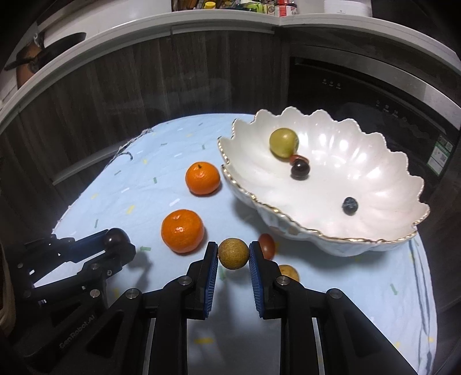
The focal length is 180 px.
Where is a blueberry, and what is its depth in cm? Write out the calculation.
Position in the image: (300, 170)
Opposite edges: (291, 166), (309, 172)
Size in the image = sqrt((309 - 291)^2 + (172 - 166)^2) = 19 px
Real size: about 2.6 cm
Depth = focal length * real size / size in the image = 180 * 2.6 / 19 = 24.6 cm
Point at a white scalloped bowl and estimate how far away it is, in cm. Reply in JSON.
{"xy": [351, 163], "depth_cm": 24.9}
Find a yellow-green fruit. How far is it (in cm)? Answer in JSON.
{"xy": [232, 250], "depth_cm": 10.7}
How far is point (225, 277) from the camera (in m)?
0.155
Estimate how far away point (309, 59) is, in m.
0.399
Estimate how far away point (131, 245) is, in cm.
13.9
